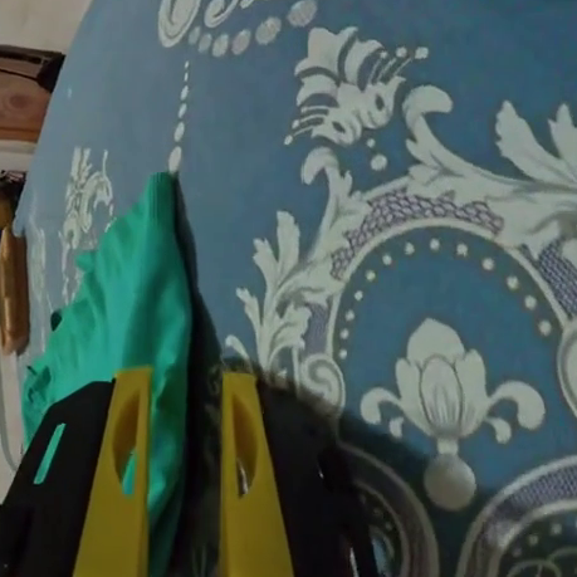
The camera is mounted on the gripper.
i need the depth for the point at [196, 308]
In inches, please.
10.8 in.

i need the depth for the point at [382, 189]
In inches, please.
6.8 in.

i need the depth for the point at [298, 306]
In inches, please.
8.0 in.

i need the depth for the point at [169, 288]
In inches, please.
10.3 in.

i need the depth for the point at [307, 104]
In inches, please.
8.2 in.

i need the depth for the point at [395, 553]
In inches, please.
5.6 in.

